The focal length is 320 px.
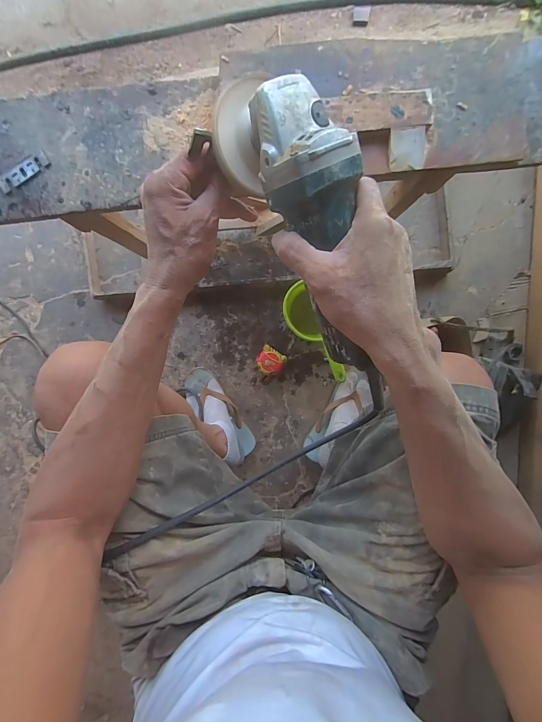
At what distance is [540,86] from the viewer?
442 millimetres

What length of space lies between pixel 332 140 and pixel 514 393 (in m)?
0.782

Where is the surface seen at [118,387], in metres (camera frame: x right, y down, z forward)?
(-0.152, 0.026, 0.318)

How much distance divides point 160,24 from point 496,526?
4.906 ft

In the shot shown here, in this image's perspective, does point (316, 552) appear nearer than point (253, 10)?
Yes

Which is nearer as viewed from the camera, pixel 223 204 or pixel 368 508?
pixel 223 204

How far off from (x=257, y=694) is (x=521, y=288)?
3.285 feet

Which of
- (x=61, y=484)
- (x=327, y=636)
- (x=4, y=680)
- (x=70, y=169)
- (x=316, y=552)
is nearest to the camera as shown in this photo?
(x=4, y=680)

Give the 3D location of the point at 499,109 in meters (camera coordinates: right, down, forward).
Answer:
(0.305, -0.337, 0.427)

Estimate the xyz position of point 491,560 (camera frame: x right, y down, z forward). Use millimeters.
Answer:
(204, 185, 296)

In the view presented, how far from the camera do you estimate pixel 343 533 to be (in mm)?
408

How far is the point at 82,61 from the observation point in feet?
3.229

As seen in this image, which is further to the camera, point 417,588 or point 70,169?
point 70,169

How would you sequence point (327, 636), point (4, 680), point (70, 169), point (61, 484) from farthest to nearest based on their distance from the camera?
point (70, 169) > point (327, 636) > point (61, 484) > point (4, 680)

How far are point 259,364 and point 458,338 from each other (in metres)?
0.473

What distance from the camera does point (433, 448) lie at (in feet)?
0.954

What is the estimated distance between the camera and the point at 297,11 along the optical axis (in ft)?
3.131

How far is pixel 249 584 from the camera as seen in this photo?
39.6 centimetres

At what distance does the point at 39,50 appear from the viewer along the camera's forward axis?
989 mm

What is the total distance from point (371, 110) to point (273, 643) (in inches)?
25.26

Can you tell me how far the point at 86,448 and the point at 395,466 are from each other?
1.086ft

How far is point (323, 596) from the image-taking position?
0.412 meters

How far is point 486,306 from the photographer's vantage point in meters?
0.858
